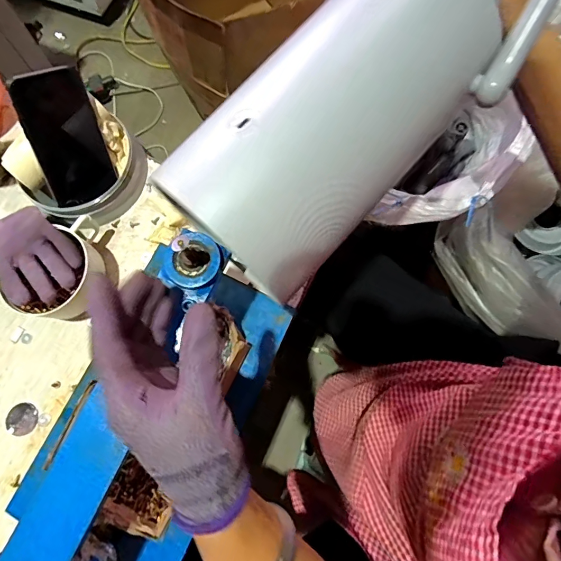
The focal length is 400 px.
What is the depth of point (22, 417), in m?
0.485
